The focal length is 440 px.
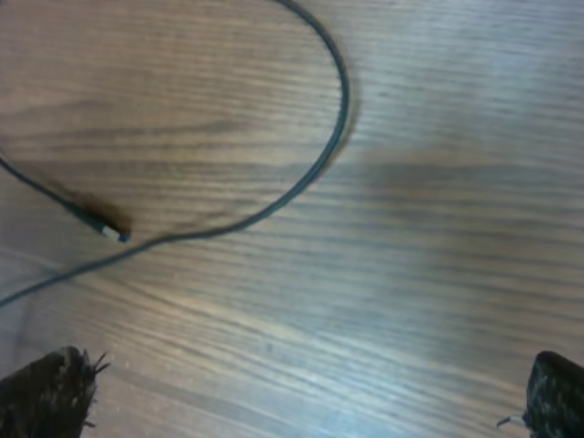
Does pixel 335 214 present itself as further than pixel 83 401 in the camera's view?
Yes

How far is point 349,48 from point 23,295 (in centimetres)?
30.6

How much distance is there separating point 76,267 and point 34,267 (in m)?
0.040

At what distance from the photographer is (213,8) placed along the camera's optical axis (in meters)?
0.253

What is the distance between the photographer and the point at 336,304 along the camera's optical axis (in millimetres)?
269

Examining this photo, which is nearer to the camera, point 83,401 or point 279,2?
point 83,401

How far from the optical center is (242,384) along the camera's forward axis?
305 millimetres

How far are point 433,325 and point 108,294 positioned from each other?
22.6 cm

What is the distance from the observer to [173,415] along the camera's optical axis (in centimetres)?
33.2

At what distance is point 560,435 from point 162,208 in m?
0.256

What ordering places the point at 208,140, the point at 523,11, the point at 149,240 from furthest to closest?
the point at 149,240 → the point at 208,140 → the point at 523,11

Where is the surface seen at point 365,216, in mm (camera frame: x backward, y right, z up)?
(-251, 42, 1)

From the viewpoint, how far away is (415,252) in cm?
24.6

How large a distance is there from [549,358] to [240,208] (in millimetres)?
210

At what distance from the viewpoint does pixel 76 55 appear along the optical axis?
0.946ft

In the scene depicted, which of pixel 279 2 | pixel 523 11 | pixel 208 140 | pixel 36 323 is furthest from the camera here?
pixel 36 323

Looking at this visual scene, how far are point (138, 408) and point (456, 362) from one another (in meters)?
0.238

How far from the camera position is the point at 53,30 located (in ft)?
0.951

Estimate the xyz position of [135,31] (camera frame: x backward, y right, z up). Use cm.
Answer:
(-27.2, -9.5, 11.4)

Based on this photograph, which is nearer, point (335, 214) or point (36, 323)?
point (335, 214)

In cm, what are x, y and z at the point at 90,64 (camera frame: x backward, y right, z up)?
(-28.7, -12.9, 9.9)

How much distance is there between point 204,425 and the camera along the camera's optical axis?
0.324 m

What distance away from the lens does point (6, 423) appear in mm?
70
